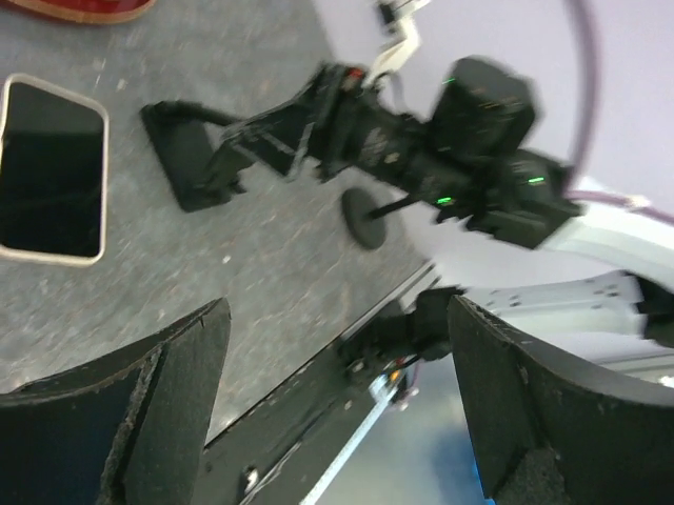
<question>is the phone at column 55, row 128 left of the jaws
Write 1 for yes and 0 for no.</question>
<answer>1</answer>
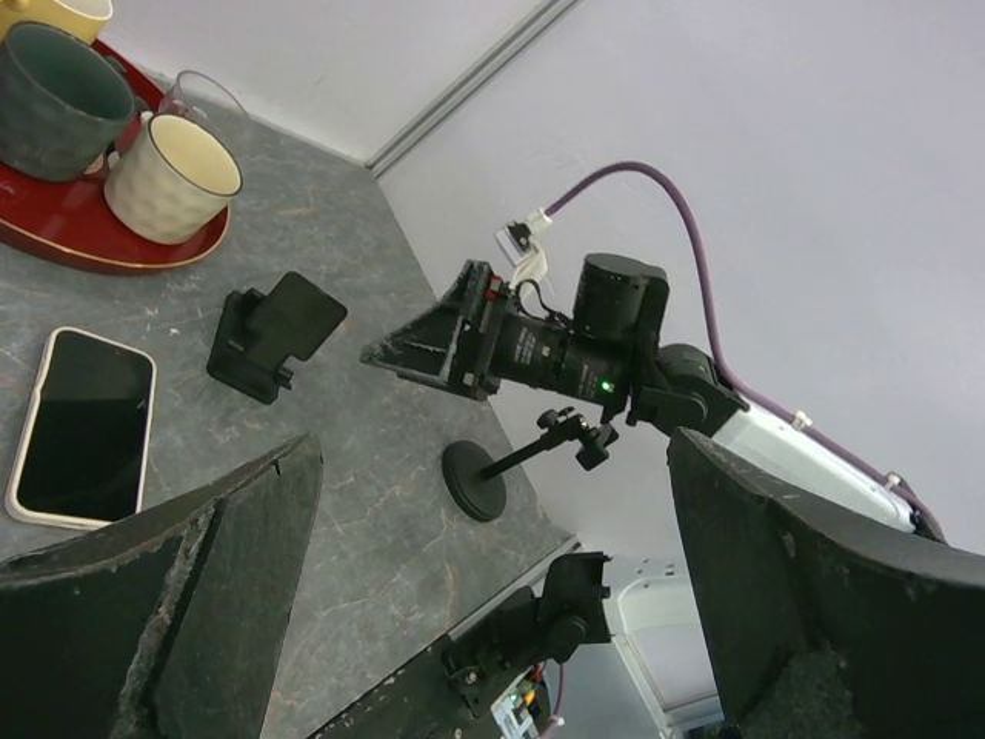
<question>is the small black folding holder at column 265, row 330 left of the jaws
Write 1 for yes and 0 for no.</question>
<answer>1</answer>
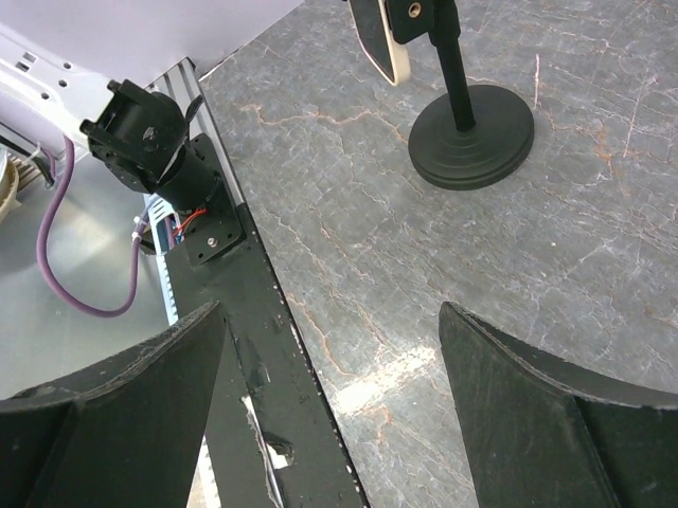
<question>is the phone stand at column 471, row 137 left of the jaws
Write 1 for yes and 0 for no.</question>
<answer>0</answer>
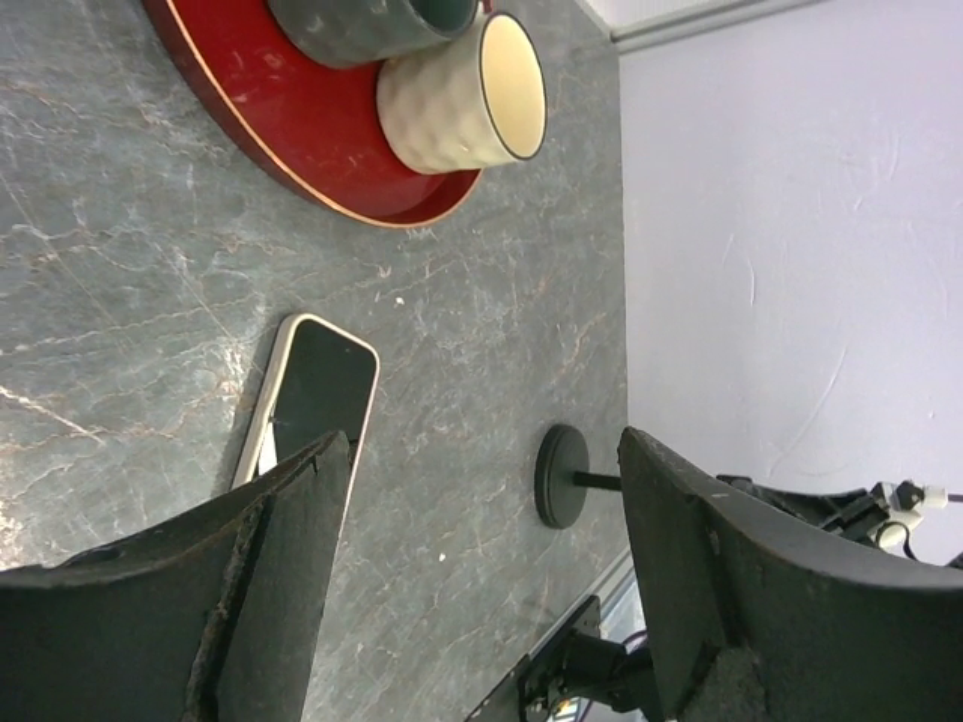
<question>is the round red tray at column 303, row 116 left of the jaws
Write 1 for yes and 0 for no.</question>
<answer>1</answer>
